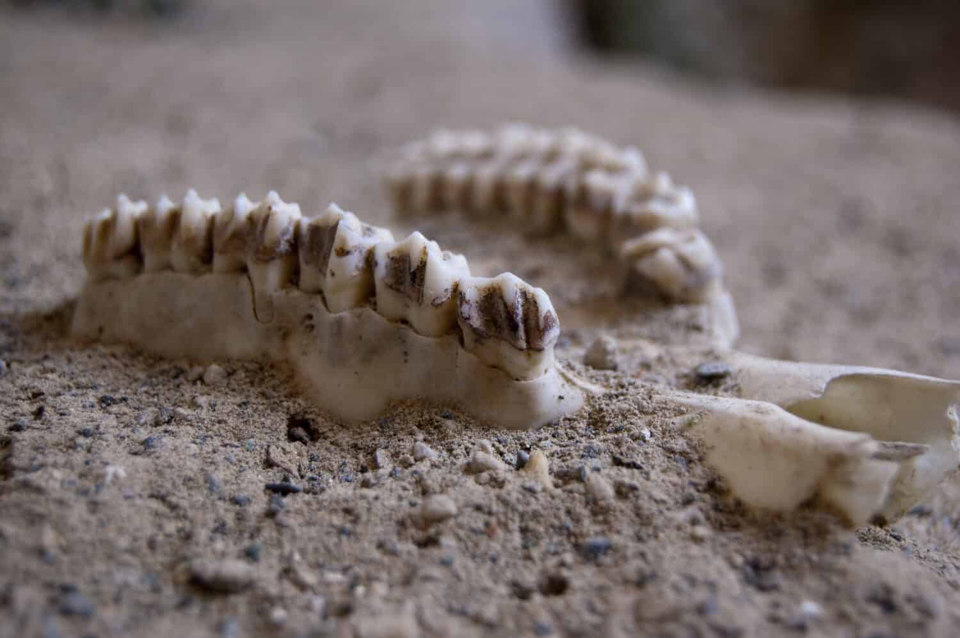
Quick one: the white bone fragment seen at <315, 347> or the small pebble seen at <222, 574>, which is farther out from the camera?
white bone fragment

How big is the curved tooth row seen at <333, 271> along its longest side in inches? A rough figure will do. Number only.
3

i wonder if the curved tooth row seen at <333, 271> is wider than 1 in
Yes or no?
no

